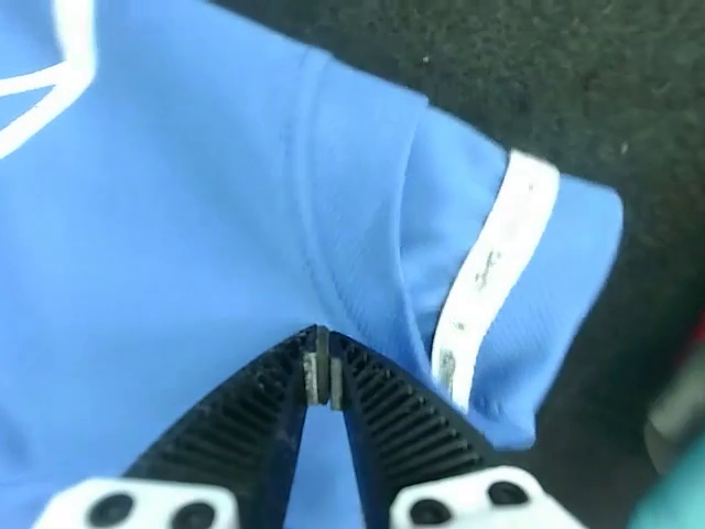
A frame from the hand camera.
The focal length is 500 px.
The additional distance from the camera to the surface at (440, 50), beyond the surface at (230, 395), is 22 mm.
The additional distance from the camera to the surface at (160, 351), beyond the surface at (169, 471), is 56 mm.
Seen from the camera, the surface at (75, 158) lies at a depth of 126 mm.
From the lens, the surface at (205, 245) is about 132 mm away.
In this image, the depth of the surface at (507, 35) is roughly 120 mm.
